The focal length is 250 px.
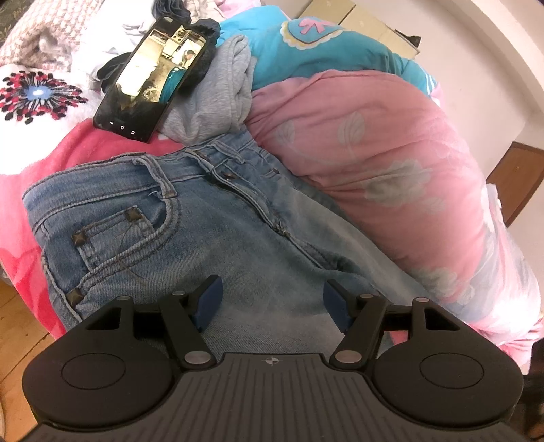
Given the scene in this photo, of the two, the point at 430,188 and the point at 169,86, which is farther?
the point at 430,188

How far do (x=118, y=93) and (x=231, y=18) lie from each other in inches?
14.39

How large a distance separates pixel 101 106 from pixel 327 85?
301mm

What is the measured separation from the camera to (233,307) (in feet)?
0.46

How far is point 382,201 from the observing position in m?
0.35

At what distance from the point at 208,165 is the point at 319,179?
0.670ft

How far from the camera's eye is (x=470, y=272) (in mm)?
366

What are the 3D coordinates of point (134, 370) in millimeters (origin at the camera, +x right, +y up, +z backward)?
(-36, -39, -50)

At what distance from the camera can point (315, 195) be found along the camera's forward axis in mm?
378

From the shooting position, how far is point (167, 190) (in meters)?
0.17

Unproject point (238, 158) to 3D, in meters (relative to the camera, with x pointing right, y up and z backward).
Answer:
(-0.041, 0.075, -0.286)

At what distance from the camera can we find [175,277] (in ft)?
0.43

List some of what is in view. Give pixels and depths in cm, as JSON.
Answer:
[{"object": "rolled pink floral quilt", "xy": [367, 163], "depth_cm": 34.2}]

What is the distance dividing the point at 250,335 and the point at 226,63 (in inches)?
13.19

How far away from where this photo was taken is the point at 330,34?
29.9 cm

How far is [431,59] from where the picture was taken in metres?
1.81

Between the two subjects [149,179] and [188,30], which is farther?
[188,30]
